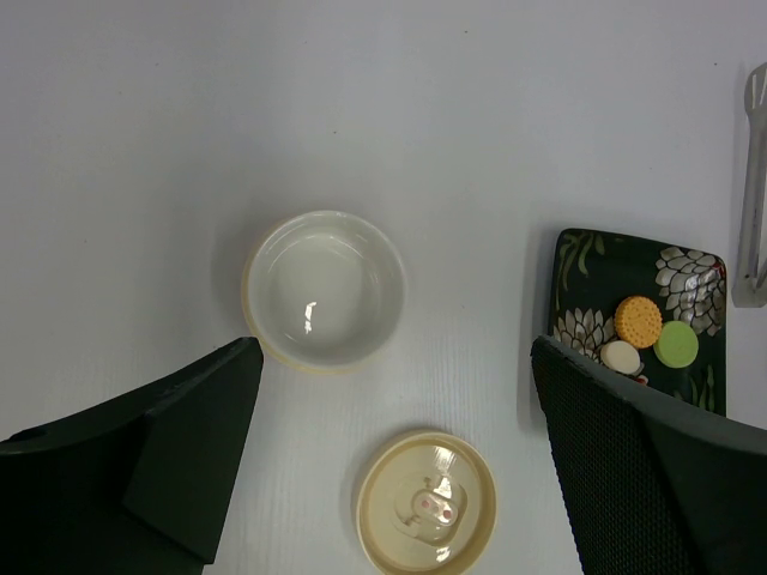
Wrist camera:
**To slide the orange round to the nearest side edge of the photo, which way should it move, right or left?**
Right.

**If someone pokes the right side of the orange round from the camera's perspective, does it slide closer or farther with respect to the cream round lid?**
Closer.

